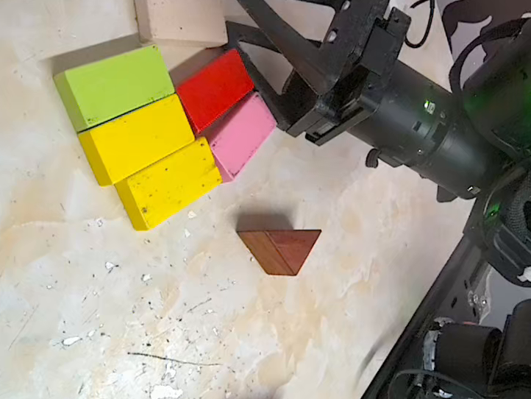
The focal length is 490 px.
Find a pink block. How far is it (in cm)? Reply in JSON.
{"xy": [237, 138], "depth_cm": 33.1}
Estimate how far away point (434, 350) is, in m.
0.473
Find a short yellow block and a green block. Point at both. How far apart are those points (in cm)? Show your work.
Short yellow block: at (163, 187), depth ≈ 28.5 cm
Green block: at (104, 89), depth ≈ 26.5 cm
Difference in the image plane ≈ 5.7 cm
Depth difference = 28.5 - 26.5 = 2.0 cm
Distance = sqrt(difference in the image plane^2 + depth difference^2) = sqrt(5.7^2 + 2.0^2) = 6.0 cm
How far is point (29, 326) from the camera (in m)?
0.239
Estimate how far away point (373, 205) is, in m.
0.467
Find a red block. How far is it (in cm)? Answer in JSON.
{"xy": [217, 86], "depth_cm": 32.4}
